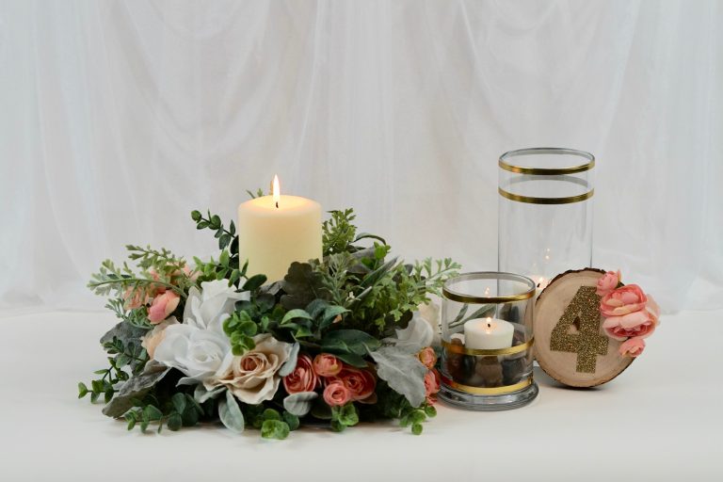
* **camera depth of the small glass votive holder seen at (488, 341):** 1.4m
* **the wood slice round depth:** 1.5m
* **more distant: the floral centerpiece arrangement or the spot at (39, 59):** The spot at (39, 59)
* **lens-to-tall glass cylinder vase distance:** 1.6m
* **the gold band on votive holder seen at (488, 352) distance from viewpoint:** 1.4m
